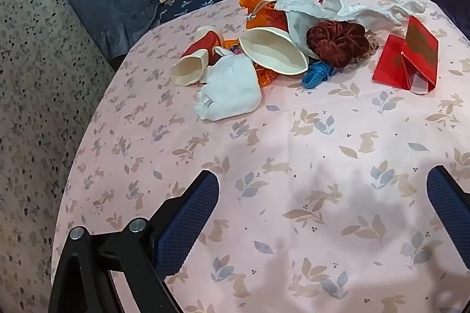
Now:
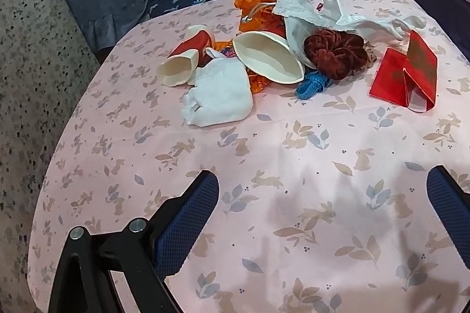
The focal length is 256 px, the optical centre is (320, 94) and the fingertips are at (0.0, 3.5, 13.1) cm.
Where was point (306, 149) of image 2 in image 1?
[312, 135]
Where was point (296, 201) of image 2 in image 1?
[304, 185]
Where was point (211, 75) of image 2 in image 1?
[221, 72]
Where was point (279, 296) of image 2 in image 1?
[289, 275]
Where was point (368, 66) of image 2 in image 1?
[370, 53]
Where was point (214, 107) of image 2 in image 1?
[225, 102]
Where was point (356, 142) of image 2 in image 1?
[360, 126]
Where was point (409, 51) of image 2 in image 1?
[408, 36]
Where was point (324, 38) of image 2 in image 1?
[325, 29]
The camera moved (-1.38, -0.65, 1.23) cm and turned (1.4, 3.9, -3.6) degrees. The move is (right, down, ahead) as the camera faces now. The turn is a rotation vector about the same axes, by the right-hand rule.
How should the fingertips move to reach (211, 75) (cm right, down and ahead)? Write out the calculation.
Match in image 1: (221, 72)
Lens distortion: small
Corrected for the turn = (221, 72) rotated by (-1.4, -3.9, 3.6) degrees = (202, 71)
Parallax in x = 202 - 211 = -9 px, too small to triangulate
Depth by eye ~ 27.6 cm
Right of the camera ~ -12.6 cm
Down from the camera ~ -2.2 cm
From the fingertips = (right, down, depth) - fingertips = (-12.6, -2.2, 27.6) - (0.0, 3.5, 13.1) = (-12.6, -5.7, 14.5) cm
If I closed now, would that point be between the fingertips? no
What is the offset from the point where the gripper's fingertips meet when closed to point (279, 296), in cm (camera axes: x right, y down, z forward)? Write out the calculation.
Match in image 1: (289, 275)
Lens distortion: large, but it mostly cancels out here
Corrected for the turn = (289, 275) rotated by (-1.4, -3.9, 3.6) degrees = (259, 284)
Parallax in x = 259 - 279 = -20 px
Pixels from centre = 259 - 320 = -61 px
Depth = (focal length * move right - pixels from centre * move ahead) / parallax = (256 * (-1.38) - (-61) * 1.23) / (-20) = (-353.28 - (-75.03)) / (-20) = -278.25 / (-20) = 13.9 cm
Right of the camera ~ -2.9 cm
Down from the camera ~ 14.4 cm
From the fingertips = (right, down, depth) - fingertips = (-2.9, 14.4, 13.9) - (0.0, 3.5, 13.1) = (-2.9, 10.9, 0.8) cm
If I closed now, would that point be between the fingertips? no
